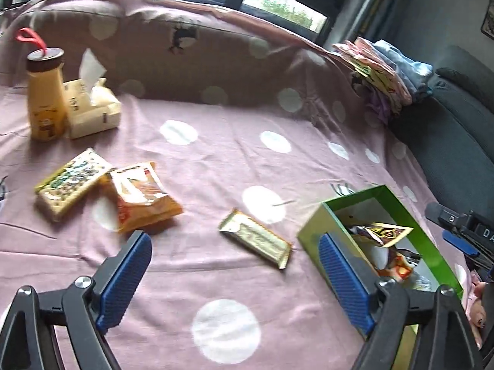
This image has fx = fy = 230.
**Question:** How much distance separates the camera from the gold bar-shaped wrapper at 256,238, in centimetres?
**Answer:** 28 centimeters

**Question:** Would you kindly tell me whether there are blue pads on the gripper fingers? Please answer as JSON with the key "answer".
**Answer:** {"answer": "yes"}

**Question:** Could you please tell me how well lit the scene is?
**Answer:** The scene is well lit, with fairly soft, even light.

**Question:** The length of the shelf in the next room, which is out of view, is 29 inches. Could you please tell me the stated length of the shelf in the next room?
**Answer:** The shelf in the next room is stated to be 29 inches long.

**Question:** Estimate the distance that separates the cream tissue pack at 94,108 and the orange crinkled pouch at 143,197. In centimetres, please.
**Answer:** 18 centimeters

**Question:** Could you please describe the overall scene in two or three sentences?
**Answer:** A pinkish sheet with pale dots covers a broad surface, with several packaged items, a tissue pack and a yellow-brown bottle resting on it. On the right is an open green box holding more packets, and a pile of folded cloth sits farther back. Black gripper fingers with blue pads reach in from the bottom edge.

**Question:** Which one is more in the foreground, the pink polka-dot sheet at 199,134 or the orange crinkled pouch at 143,197?
**Answer:** the orange crinkled pouch

